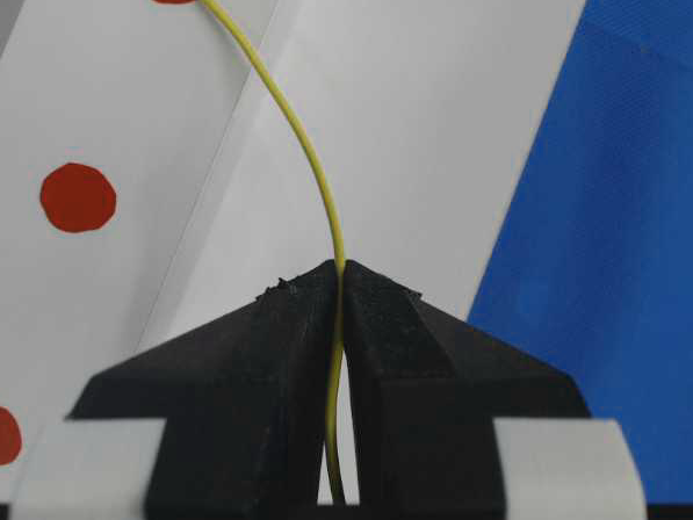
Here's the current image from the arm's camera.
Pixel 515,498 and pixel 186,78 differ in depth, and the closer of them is pixel 515,498.
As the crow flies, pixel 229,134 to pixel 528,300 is 4 inches.
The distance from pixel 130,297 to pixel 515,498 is 5 inches.
